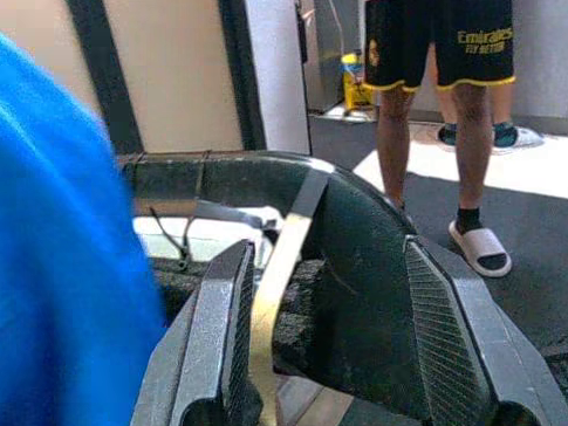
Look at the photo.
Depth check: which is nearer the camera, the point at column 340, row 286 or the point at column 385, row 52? point at column 340, row 286
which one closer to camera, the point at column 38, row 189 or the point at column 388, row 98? point at column 38, row 189
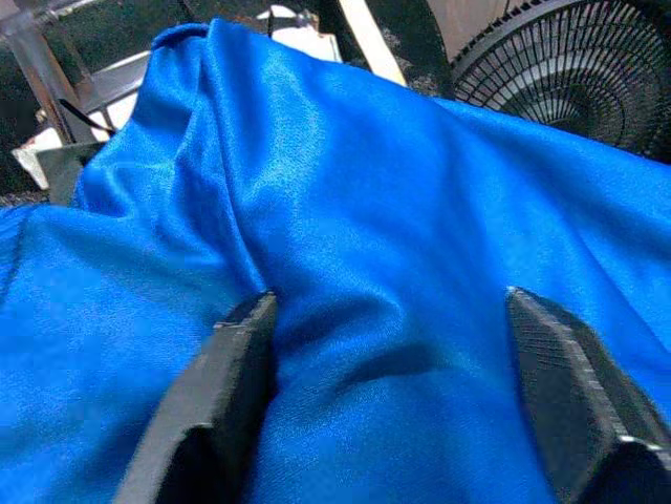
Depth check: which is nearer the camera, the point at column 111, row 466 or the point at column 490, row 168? point at column 111, row 466
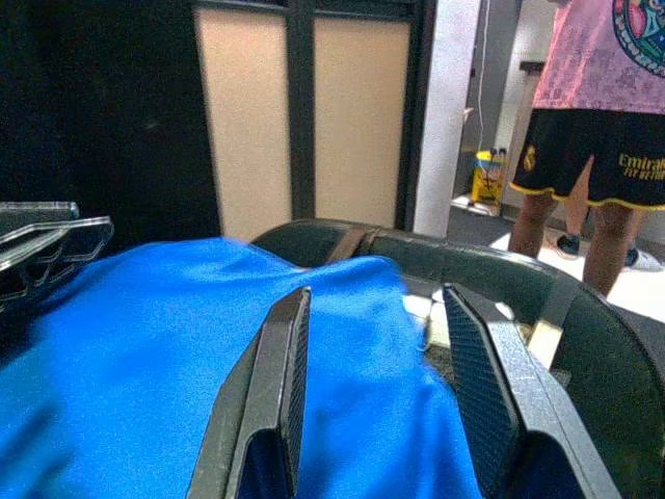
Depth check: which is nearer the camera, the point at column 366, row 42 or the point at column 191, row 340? point at column 191, row 340
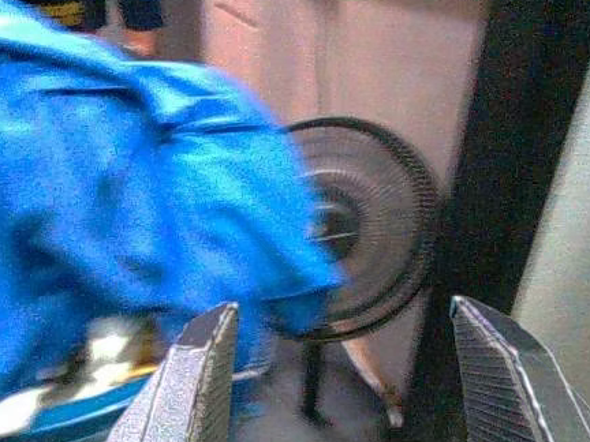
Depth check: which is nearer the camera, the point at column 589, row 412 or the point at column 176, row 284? point at column 589, row 412
